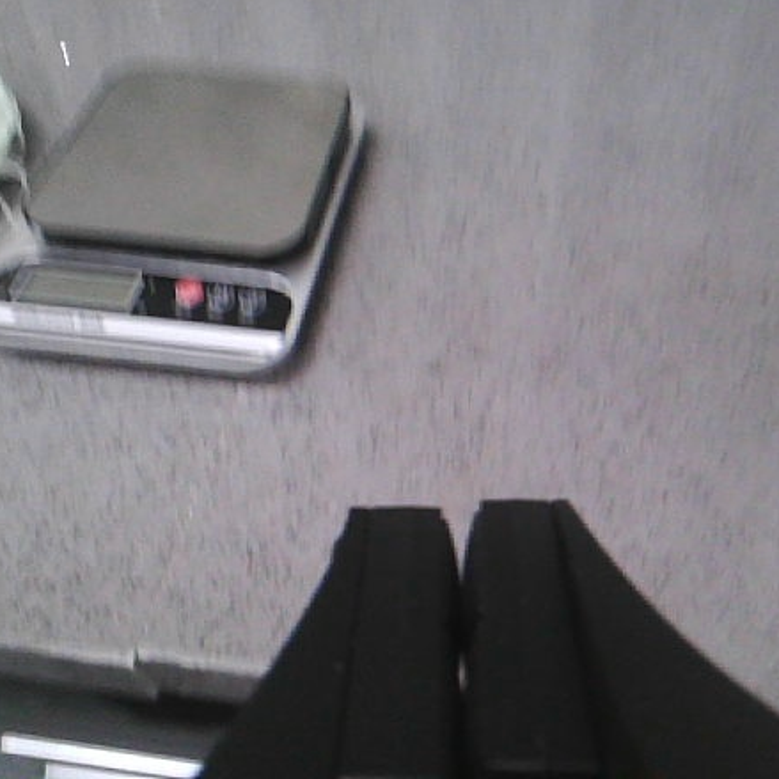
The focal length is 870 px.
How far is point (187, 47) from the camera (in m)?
0.57
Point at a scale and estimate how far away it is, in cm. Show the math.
Position in the image: (183, 212)
Edge pixels: (32, 201), (330, 233)
Apparent size = √((330 − 32)² + (233 − 201)²) = 300 px
Physical size ≈ 14.0 cm
Depth = focal length × physical size ÷ apparent size = 870 × 14.0 ÷ 300 = 40.6 cm
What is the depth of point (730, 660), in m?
0.32
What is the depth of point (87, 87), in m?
0.53
